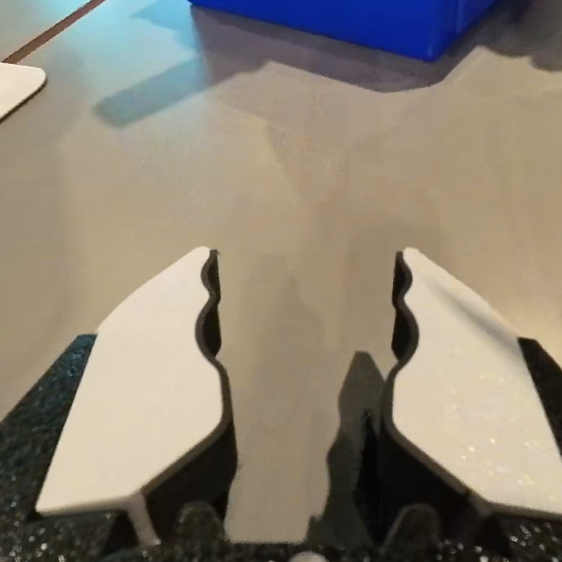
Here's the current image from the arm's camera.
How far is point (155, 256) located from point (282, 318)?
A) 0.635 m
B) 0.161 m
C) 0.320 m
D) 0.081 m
D) 0.081 m
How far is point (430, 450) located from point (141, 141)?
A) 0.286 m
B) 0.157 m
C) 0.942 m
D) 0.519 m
A) 0.286 m
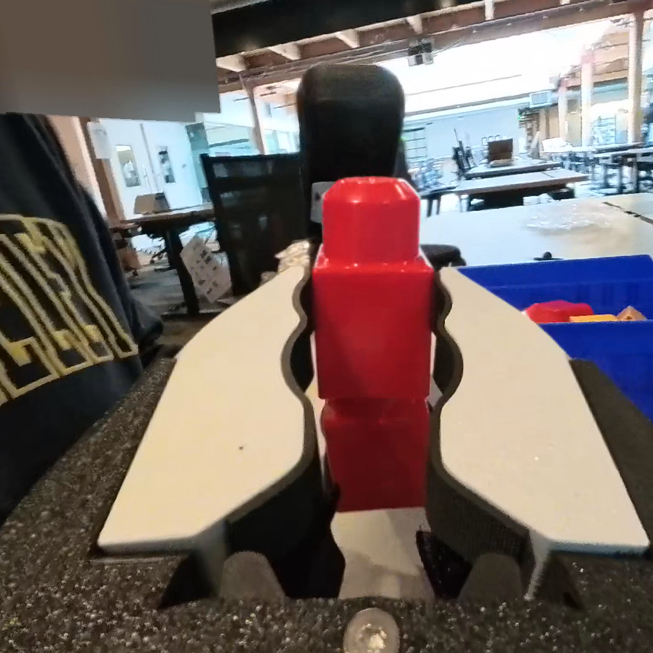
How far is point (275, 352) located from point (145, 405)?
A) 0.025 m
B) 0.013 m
A) 0.025 m
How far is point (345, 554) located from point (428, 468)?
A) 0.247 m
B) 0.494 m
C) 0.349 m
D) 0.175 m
A) 0.247 m
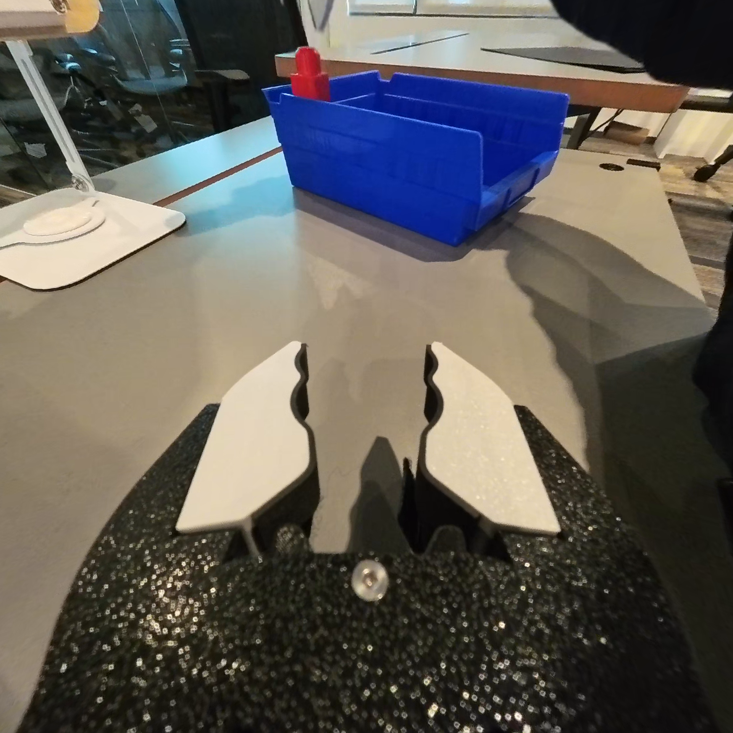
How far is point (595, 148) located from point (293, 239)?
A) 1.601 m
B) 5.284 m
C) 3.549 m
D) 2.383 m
C) 3.549 m
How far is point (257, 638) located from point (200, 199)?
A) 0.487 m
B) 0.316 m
A) 0.487 m
